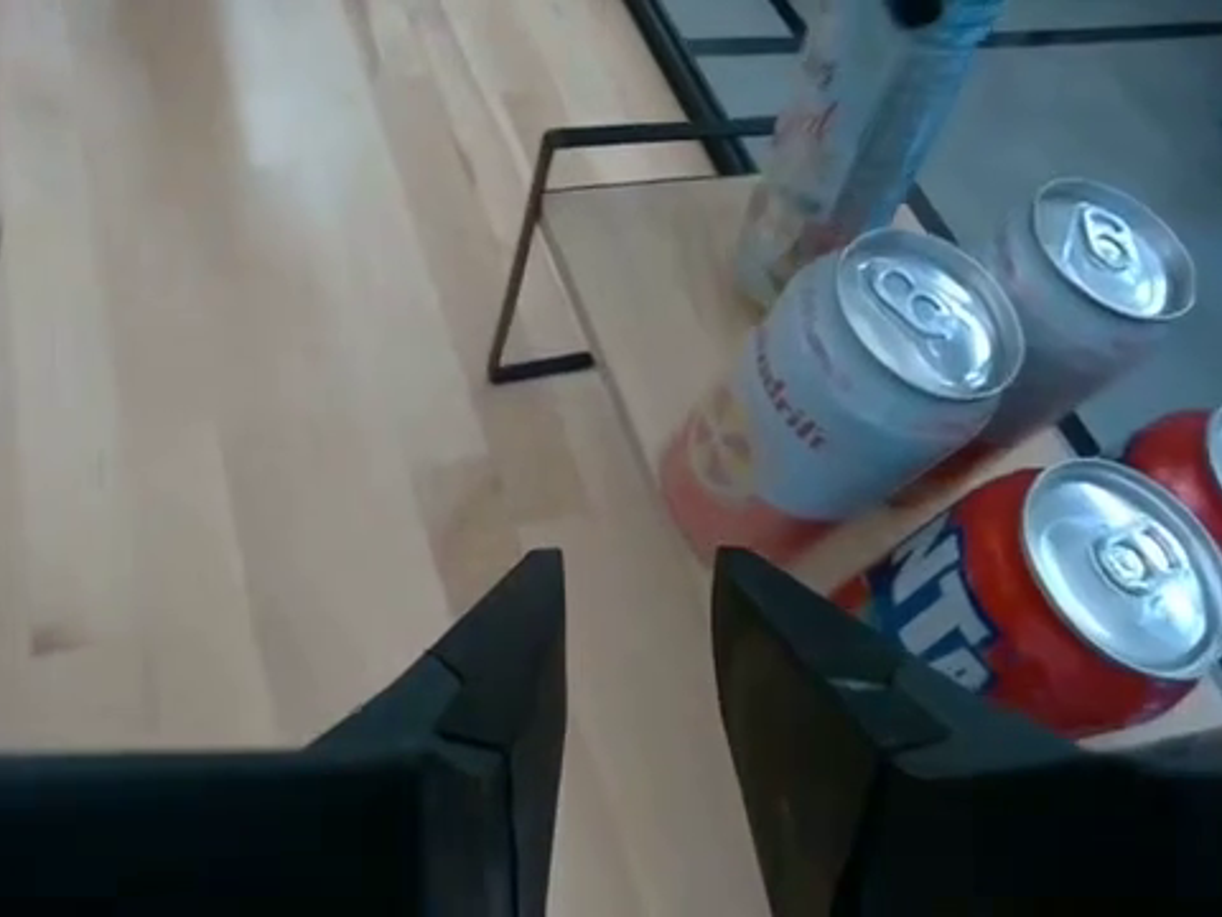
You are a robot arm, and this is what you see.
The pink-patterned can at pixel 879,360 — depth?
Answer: 20.8 centimeters
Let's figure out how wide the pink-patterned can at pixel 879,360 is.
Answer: 6.1 centimeters
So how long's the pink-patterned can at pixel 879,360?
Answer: 12.8 centimeters
